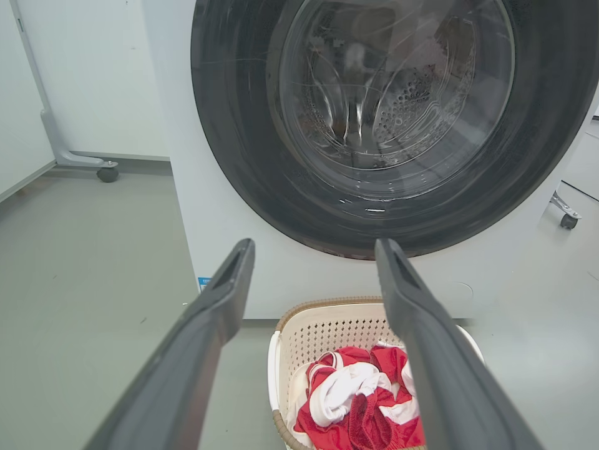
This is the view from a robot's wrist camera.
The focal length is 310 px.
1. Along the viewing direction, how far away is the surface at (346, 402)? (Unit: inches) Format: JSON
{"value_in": 16.9}
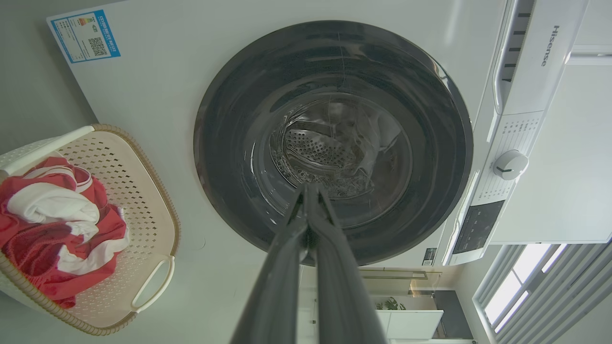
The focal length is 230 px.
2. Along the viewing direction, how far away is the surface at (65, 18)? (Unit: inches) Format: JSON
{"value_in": 13.0}
